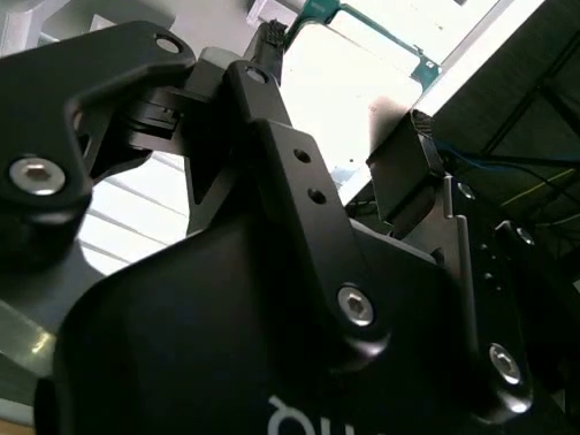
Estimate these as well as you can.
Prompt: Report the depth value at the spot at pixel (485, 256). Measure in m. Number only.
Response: 0.100

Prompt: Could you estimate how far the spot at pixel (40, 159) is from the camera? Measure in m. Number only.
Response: 0.066

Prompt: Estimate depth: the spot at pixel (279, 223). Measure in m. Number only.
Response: 0.080

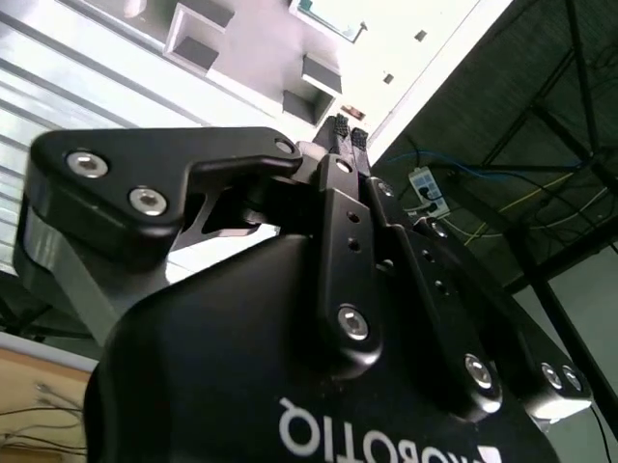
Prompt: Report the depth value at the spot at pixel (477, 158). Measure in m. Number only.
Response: 1.278

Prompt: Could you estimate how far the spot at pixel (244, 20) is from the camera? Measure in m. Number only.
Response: 0.290

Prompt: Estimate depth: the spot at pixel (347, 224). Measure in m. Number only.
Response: 0.097

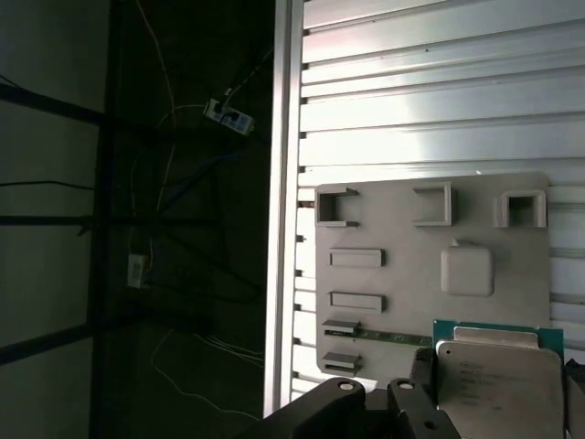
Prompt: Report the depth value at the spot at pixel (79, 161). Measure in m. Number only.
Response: 1.443

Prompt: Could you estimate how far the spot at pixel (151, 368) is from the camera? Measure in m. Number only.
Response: 1.486

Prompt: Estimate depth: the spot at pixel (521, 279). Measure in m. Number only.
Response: 0.314

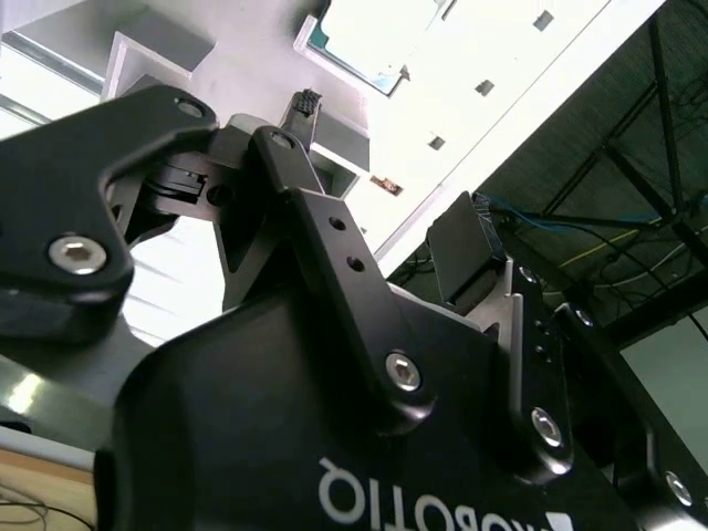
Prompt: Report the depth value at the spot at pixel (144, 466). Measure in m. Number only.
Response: 0.051

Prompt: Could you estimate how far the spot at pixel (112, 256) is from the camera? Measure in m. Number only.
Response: 0.063

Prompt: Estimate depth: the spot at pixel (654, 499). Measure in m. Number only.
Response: 0.087

